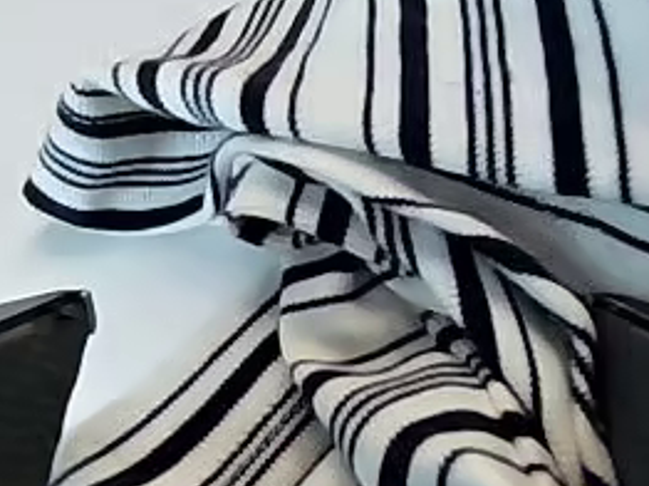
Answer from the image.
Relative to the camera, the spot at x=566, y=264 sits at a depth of 9.4 cm.
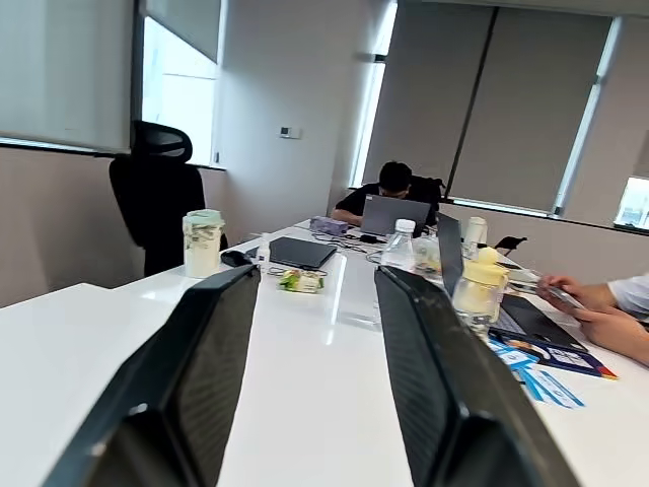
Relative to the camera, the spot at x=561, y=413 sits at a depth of 42.9 cm.
